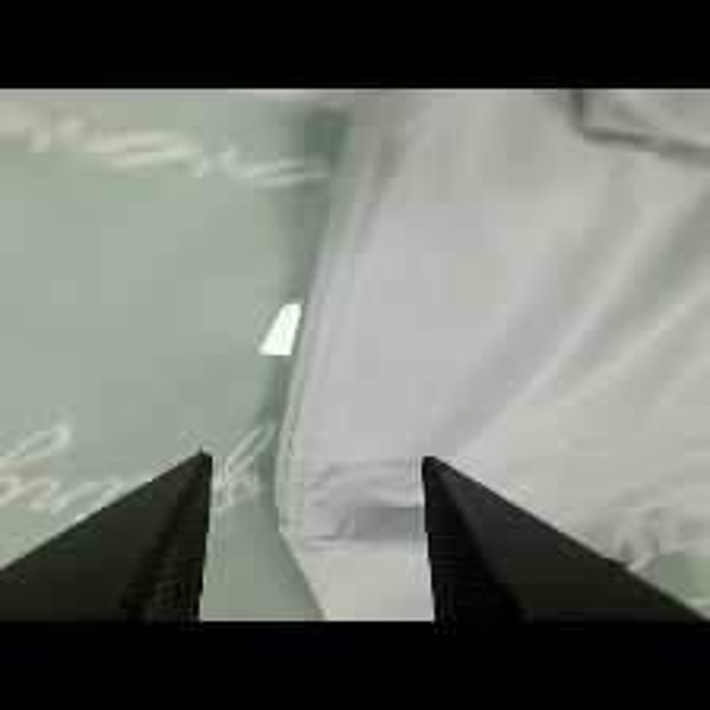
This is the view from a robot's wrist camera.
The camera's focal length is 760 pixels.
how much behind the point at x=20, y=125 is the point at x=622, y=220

Looks like 0.078 metres.

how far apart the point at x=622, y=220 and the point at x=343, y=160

My estimate is 0.102 metres.

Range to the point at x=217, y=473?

About 0.263 metres.

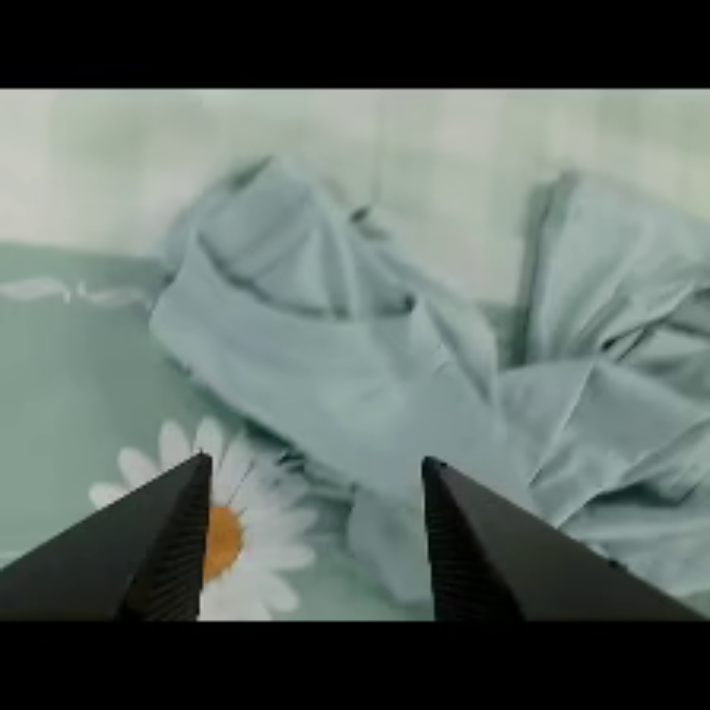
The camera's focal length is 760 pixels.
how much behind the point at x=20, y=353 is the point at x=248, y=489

Looks like 0.052 metres.

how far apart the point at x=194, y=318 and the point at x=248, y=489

My estimate is 0.085 metres.

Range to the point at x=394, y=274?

About 0.397 metres.

